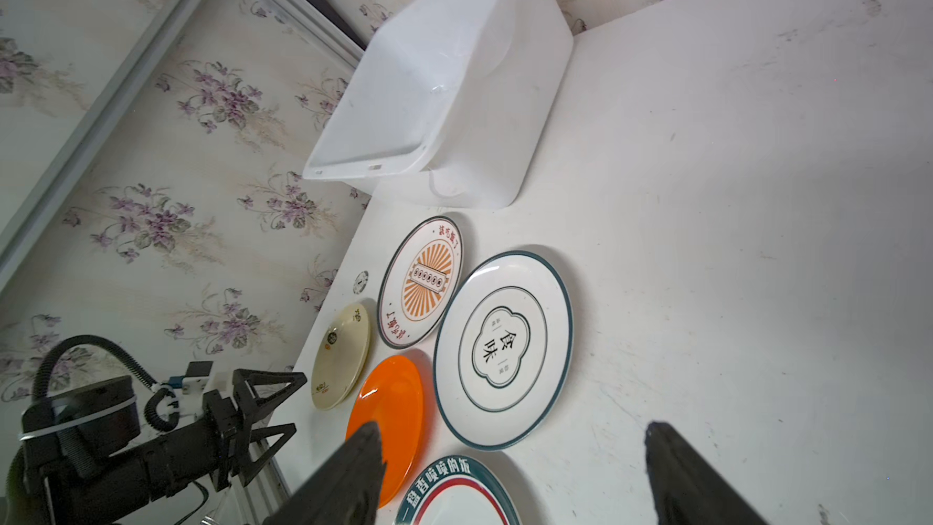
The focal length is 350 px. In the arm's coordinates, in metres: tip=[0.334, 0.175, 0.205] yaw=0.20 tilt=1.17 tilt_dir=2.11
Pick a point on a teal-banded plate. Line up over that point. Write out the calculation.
Teal-banded plate: pixel (456, 517)
Spot straight below the gripper: (703, 464)
Error right in the image ≈ -0.222 m
Error up in the image ≈ -0.032 m
Image right, in the arm's axes = (cos(yaw), sin(yaw)) = (cos(0.20), sin(0.20)) = (0.980, 0.199)
Image up, in the arm's axes = (-sin(yaw), cos(yaw)) = (-0.199, 0.980)
Move = error right × image right + error up × image up = -0.222 × (0.980, 0.199) + (-0.032) × (-0.199, 0.980) = (-0.211, -0.076) m
Target = tip + move = (0.334, 0.175) + (-0.211, -0.076) = (0.123, 0.099) m
Length of the move = √((-0.211)² + (-0.076)²) = 0.224 m
Lined up before the move (within 0.02 m)? 0.224 ≥ 0.02, so no
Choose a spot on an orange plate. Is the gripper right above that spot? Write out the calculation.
Orange plate: pixel (390, 399)
Spot straight below the gripper: (703, 464)
Error right in the image ≈ -0.342 m
Error up in the image ≈ 0.076 m
Image right, in the arm's axes = (cos(yaw), sin(yaw)) = (cos(0.20), sin(0.20)) = (0.980, 0.199)
Image up, in the arm's axes = (-sin(yaw), cos(yaw)) = (-0.199, 0.980)
Move = error right × image right + error up × image up = -0.342 × (0.980, 0.199) + 0.076 × (-0.199, 0.980) = (-0.350, 0.006) m
Target = tip + move = (0.334, 0.175) + (-0.350, 0.006) = (-0.016, 0.181) m
Length of the move = √((-0.350)² + 0.006²) = 0.350 m
Lined up (within 0.02 m)? 0.350 ≥ 0.02, so no
